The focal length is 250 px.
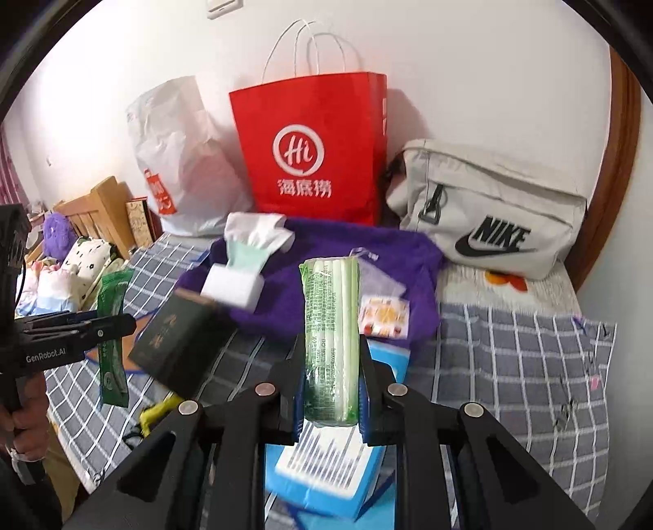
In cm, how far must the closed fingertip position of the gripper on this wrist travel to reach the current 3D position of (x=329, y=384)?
4.0

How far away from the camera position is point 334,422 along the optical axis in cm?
8.6

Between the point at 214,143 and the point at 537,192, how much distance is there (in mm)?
576

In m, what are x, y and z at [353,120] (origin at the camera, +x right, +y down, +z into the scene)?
(0.030, -0.214, 0.293)

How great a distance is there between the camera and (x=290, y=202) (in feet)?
1.39

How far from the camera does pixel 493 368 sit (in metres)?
0.24

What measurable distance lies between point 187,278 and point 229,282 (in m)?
0.09

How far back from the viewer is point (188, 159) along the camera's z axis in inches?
13.45

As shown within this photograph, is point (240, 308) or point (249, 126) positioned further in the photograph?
point (249, 126)

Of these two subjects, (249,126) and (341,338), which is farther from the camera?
(249,126)

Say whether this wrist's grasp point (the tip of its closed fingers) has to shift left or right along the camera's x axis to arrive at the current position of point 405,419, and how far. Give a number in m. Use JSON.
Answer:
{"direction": "right", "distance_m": 0.020}

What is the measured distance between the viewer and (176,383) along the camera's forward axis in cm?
21.7

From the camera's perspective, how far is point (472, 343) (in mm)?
264

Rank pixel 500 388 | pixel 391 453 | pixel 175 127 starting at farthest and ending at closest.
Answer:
pixel 175 127 → pixel 500 388 → pixel 391 453

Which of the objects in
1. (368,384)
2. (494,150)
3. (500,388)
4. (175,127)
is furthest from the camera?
(494,150)

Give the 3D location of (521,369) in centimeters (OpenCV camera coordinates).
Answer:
(23.8, 11.6, 23.2)

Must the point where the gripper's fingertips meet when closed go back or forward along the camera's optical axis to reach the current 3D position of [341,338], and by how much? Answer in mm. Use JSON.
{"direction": "back", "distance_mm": 33}

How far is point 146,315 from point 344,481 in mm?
385

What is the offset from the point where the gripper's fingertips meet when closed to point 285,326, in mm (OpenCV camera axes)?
(-53, 18, 143)

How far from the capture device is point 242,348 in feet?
0.96

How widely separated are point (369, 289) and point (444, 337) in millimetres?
118

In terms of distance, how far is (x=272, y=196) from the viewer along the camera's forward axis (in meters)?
0.43

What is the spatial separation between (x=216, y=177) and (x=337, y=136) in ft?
0.78

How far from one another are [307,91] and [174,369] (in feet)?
1.27

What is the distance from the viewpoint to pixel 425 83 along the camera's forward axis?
309 millimetres

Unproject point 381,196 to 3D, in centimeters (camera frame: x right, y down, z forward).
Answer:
(8.6, -13.9, 41.0)

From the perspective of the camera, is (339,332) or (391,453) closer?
(339,332)
